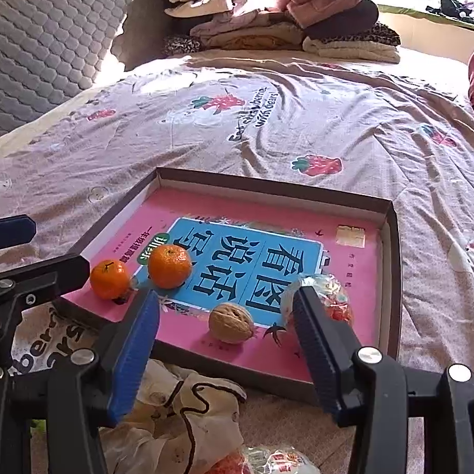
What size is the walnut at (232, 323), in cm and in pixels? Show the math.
Physical size ~ 3.4 cm
Edge pixels: (208, 323), (253, 323)
Size in pixels = 253 - 208 = 45 px
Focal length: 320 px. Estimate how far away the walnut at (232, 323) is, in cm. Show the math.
Distance from the camera = focal length * physical size / size in pixels = 320 * 3.4 / 45 = 24.2 cm
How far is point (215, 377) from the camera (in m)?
0.211
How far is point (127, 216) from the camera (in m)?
0.376
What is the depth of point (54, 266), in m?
0.130
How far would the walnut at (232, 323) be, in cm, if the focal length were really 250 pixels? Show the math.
Distance from the camera = focal length * physical size / size in pixels = 250 * 3.4 / 45 = 18.9 cm
